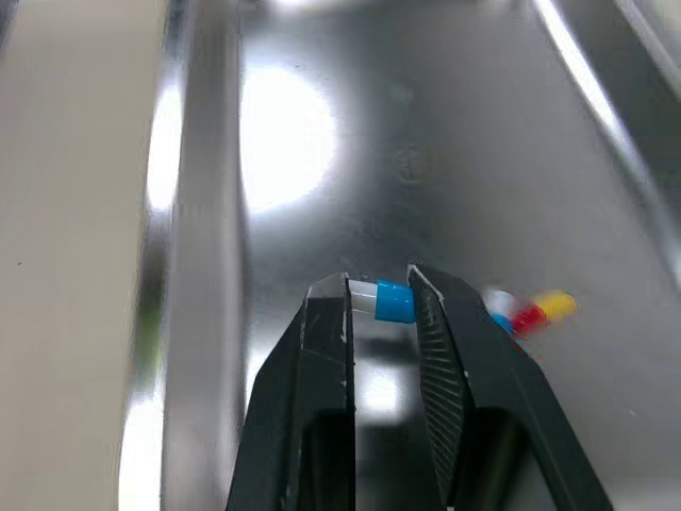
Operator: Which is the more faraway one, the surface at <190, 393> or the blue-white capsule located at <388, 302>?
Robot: the surface at <190, 393>
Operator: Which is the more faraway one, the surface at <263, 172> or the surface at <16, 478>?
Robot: the surface at <263, 172>
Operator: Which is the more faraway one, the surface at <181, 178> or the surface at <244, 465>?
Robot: the surface at <181, 178>
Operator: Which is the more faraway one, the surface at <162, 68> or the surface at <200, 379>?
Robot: the surface at <162, 68>
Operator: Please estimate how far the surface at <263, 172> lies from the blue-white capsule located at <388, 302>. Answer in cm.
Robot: around 9.3 centimetres
